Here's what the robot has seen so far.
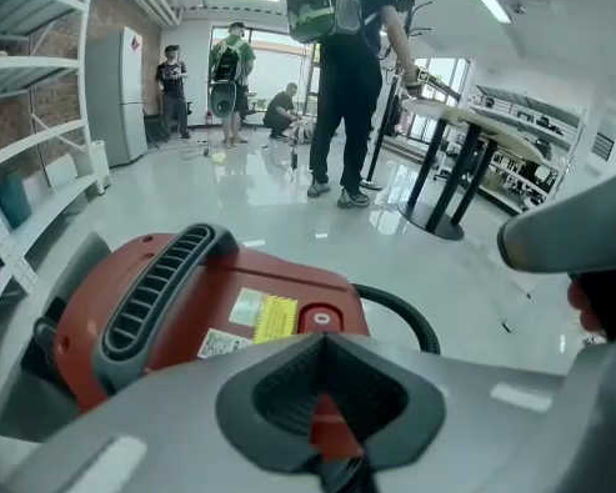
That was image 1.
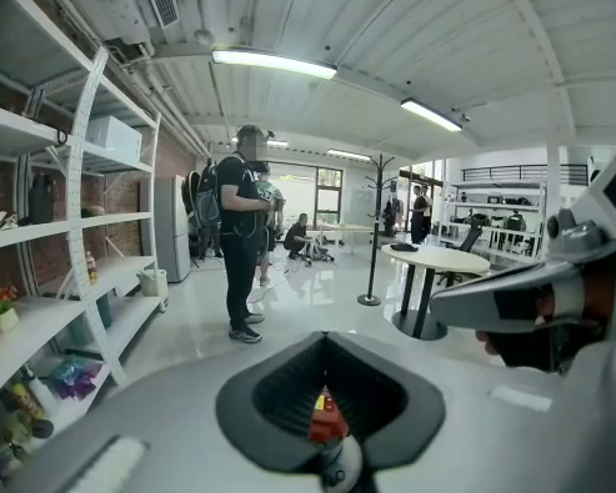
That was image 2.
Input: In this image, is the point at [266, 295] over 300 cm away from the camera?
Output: No.
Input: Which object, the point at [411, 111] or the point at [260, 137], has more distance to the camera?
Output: The point at [411, 111].
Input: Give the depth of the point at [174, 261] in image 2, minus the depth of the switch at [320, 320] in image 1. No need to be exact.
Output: 224 cm.
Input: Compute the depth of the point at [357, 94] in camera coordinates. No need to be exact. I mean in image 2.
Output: About 228 cm.
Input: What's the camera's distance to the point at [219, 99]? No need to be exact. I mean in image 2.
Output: About 243 cm.
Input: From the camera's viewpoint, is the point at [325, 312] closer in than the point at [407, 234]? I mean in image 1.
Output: Yes.
